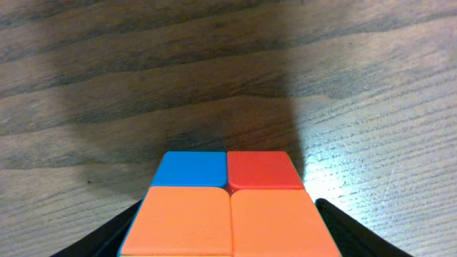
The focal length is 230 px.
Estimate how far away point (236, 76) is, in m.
0.086
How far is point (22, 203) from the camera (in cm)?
10.2
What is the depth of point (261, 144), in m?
0.096
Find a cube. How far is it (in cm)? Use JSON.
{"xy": [278, 225], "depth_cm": 5.8}
